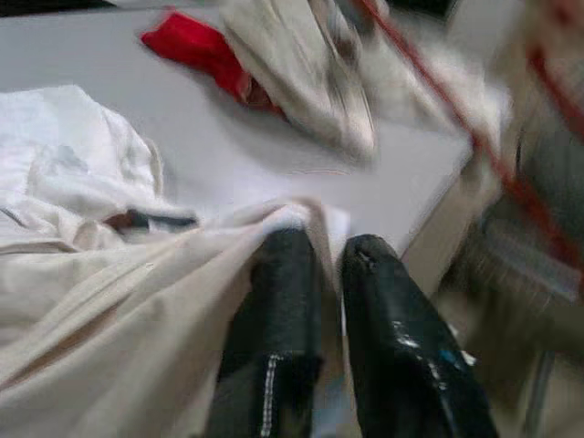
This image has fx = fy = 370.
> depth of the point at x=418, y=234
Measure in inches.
13.7 inches
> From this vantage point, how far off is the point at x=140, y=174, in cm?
32.6 centimetres
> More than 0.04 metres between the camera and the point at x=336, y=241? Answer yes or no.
Yes
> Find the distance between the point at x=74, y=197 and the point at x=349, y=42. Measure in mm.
352 millimetres
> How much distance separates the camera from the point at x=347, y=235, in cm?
9.5 centimetres
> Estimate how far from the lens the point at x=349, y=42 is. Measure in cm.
44.4 centimetres
